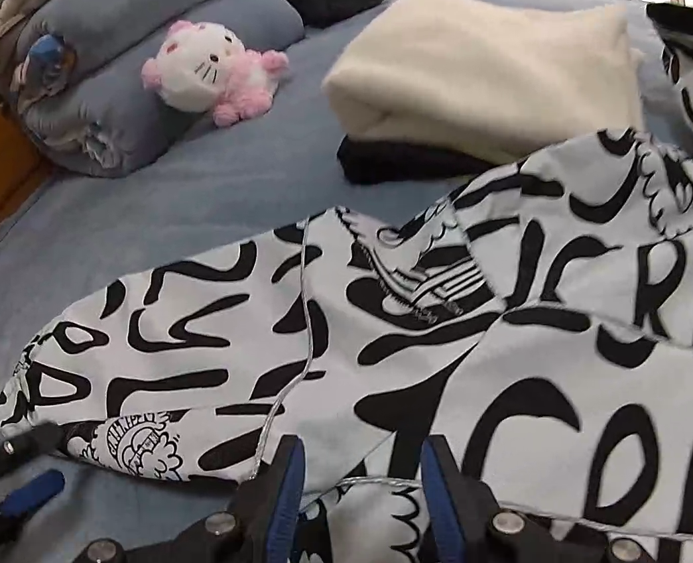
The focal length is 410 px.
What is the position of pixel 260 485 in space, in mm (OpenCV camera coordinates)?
(-22, 49, 89)

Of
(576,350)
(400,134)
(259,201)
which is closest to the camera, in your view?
(576,350)

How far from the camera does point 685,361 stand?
6.15 inches

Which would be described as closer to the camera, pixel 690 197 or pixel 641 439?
pixel 641 439

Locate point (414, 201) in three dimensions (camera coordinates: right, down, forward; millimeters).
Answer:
(55, -66, 326)

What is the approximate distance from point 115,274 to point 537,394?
412mm

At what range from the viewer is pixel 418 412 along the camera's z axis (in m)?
0.169

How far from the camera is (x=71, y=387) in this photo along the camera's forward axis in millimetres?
262

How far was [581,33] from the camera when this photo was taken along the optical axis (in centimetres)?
27.4

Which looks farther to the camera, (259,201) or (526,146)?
(259,201)

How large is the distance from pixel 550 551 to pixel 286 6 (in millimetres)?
1056

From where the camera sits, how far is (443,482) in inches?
3.48

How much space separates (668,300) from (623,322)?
4.0cm

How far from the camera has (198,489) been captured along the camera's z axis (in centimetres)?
18.8

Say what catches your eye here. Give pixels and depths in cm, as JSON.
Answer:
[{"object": "folded cream fleece", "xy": [486, 77], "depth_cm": 28.7}, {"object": "plush cat", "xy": [215, 69], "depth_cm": 53.5}, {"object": "folded black cloth", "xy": [400, 159], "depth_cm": 33.8}, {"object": "garment", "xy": [560, 382], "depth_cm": 16.6}]

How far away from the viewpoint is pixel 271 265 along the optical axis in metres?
0.291

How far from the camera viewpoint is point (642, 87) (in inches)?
14.43

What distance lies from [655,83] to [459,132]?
0.346 meters
